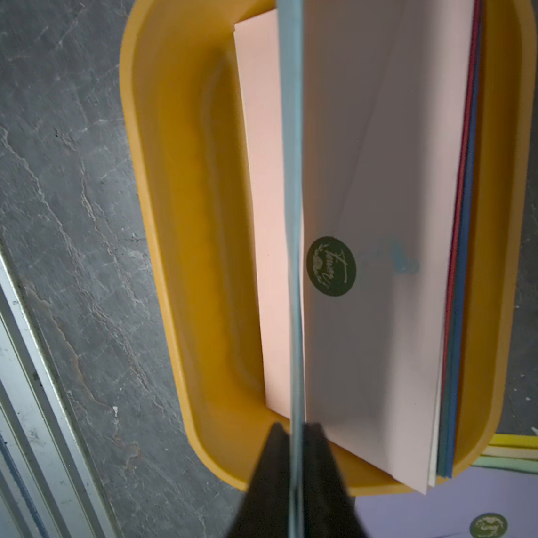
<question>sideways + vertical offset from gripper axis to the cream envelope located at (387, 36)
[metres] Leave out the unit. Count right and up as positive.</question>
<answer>[0.031, 0.104]</answer>
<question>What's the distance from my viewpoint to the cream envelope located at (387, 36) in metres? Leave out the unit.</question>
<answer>0.120</answer>
